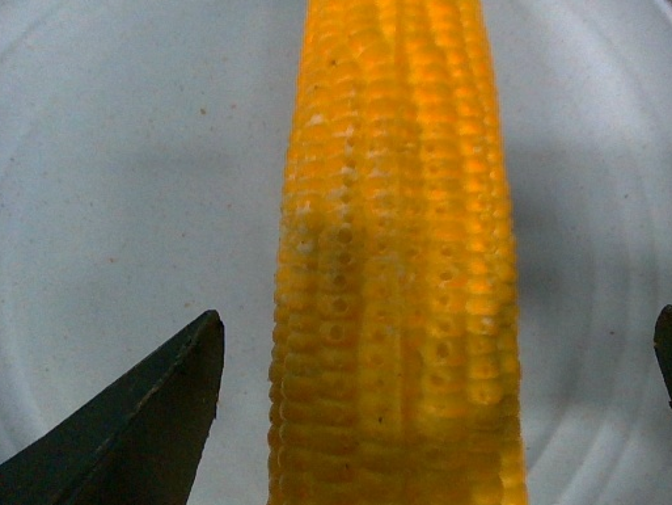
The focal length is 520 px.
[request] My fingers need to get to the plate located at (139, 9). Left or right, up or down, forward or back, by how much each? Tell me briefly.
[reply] About 7.7cm to the left, 4.5cm up and 7.2cm forward.
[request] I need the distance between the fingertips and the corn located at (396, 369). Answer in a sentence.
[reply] The fingertips are 1.7cm from the corn located at (396, 369).
